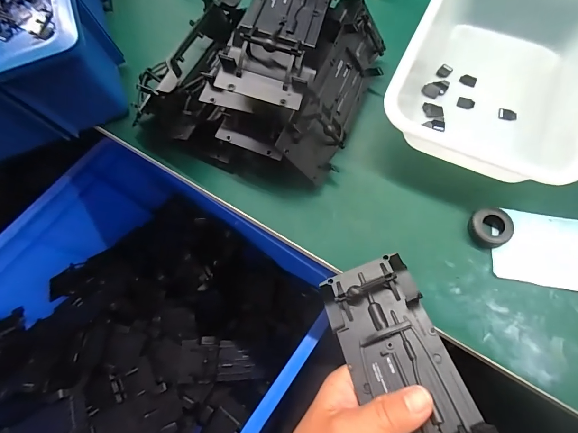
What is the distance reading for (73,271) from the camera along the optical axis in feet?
2.161

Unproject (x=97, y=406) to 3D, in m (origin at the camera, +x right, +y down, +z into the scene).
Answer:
(-0.327, 0.331, 0.633)

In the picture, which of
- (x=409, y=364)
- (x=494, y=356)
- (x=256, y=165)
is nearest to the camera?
(x=409, y=364)

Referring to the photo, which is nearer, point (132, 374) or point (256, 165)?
point (256, 165)

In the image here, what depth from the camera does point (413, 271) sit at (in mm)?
295

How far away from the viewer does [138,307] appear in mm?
679

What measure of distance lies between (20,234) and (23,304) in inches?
6.16

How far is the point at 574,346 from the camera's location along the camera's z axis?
0.256 metres

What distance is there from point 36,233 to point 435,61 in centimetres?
65.7

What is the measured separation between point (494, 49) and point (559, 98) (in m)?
0.096

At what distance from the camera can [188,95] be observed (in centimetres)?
33.8

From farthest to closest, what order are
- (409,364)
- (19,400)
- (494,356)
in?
(19,400)
(494,356)
(409,364)

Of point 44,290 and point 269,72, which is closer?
point 269,72

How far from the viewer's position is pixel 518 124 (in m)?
0.328

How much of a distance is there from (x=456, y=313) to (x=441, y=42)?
0.319 m

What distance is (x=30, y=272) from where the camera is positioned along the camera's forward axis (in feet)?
2.043

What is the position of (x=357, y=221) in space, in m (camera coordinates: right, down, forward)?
(0.070, 0.004, 0.320)

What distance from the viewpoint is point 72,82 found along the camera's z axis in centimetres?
35.2

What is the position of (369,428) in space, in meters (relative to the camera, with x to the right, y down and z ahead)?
(0.049, 0.124, 0.193)

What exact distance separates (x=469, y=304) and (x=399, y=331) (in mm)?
94

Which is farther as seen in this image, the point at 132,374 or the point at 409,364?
the point at 132,374

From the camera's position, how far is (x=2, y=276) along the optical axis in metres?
0.591

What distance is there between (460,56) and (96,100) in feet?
1.380
